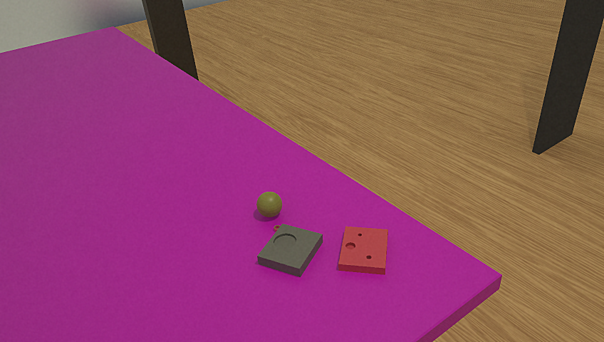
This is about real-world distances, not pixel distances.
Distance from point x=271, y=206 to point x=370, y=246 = 16 centimetres
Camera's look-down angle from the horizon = 33 degrees
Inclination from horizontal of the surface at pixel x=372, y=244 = 0 degrees
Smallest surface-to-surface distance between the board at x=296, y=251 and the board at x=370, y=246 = 3 centimetres
